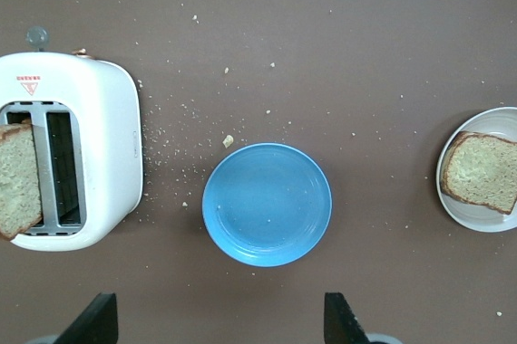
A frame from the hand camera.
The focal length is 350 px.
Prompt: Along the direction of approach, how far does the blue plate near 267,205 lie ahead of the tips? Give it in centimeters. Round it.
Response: 39 centimeters from the fingertips.

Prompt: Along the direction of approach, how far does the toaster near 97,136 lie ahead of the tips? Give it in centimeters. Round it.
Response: 22 centimeters from the fingertips.

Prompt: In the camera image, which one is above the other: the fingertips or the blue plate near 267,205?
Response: In the camera image, the blue plate near 267,205 is above the fingertips.

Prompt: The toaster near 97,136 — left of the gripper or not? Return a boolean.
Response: true

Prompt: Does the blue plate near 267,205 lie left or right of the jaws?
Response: It's right for the blue plate near 267,205.

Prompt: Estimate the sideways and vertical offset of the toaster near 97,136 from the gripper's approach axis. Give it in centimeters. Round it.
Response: It's 15 centimeters to the left and 8 centimeters up.

